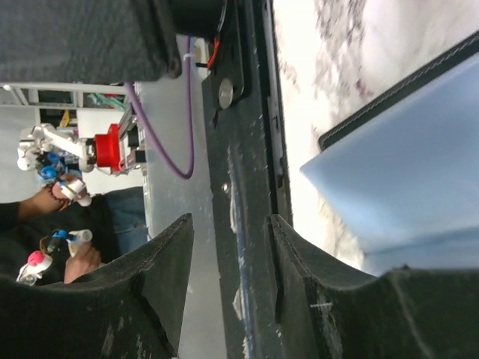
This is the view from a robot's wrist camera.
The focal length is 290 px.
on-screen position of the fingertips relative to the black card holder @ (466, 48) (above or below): Below
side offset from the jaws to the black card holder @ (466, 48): Right 3.8 inches
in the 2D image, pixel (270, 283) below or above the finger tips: Below
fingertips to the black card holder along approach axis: 1.4 inches
